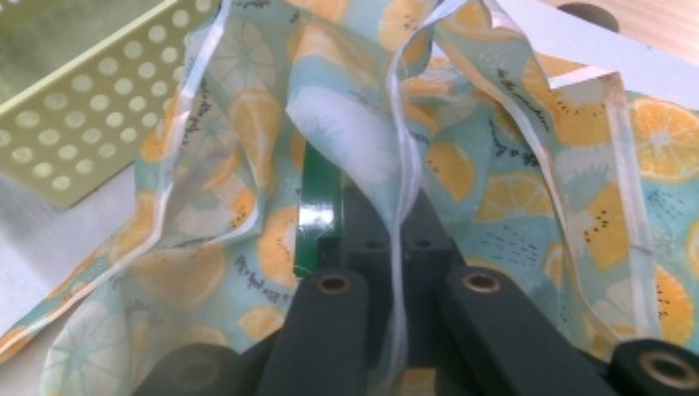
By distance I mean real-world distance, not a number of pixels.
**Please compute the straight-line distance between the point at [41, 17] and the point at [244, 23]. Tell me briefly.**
Approximately 10.6 inches.

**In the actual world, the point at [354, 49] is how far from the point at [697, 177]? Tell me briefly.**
Straight line: 8.2 inches.

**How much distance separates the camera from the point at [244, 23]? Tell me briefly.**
I'd say 7.0 inches.

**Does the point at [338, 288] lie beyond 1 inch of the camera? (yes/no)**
Yes.

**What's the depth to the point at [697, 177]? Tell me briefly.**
It's roughly 9.0 inches from the lens.

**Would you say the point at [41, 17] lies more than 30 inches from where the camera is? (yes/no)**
No.

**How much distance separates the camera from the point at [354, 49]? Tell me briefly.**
Its depth is about 5.1 inches.

